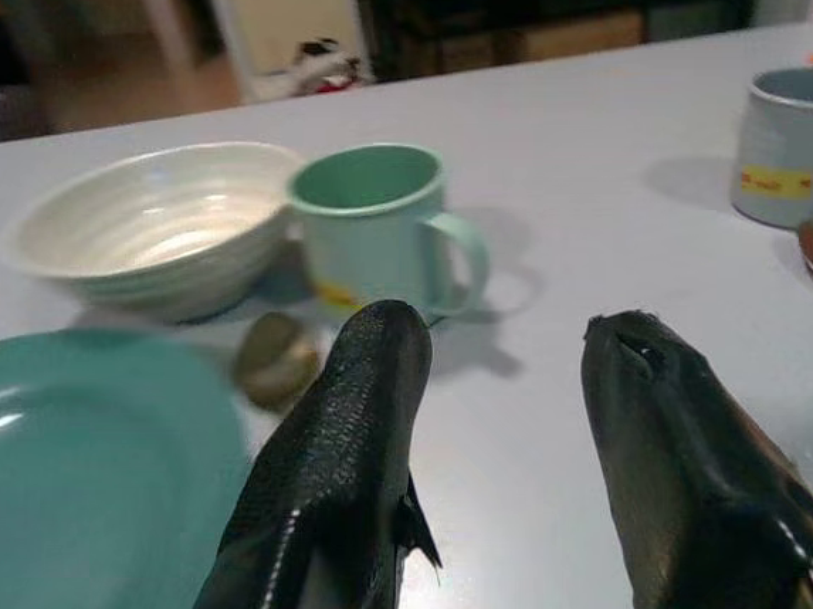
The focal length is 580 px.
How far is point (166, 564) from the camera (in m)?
0.189
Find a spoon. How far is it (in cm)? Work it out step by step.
Position in the image: (275, 357)
Edges: (246, 399), (303, 323)
Apparent size = sqrt((303 - 246)^2 + (399 - 323)^2) = 95 px
True size: about 4.8 cm
Depth = focal length * true size / apparent size = 580 * 4.8 / 95 = 29.3 cm
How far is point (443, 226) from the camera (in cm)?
25.8
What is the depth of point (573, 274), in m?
0.341
